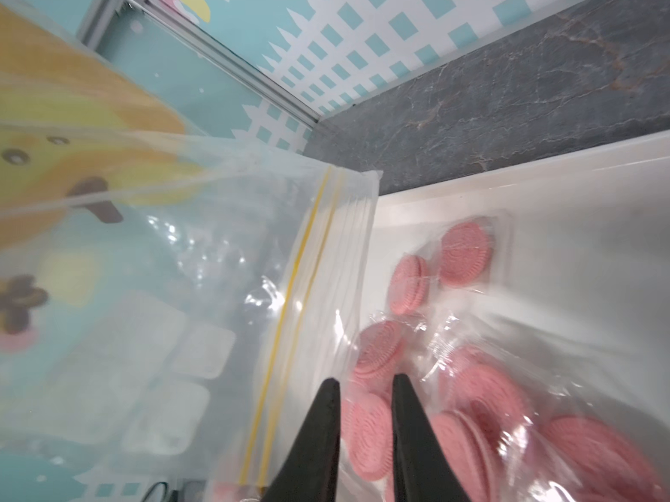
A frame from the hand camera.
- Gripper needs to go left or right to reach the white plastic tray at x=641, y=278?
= right
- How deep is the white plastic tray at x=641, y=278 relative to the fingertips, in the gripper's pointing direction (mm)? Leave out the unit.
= 45
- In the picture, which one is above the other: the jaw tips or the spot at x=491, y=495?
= the jaw tips
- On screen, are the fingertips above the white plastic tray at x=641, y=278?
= no
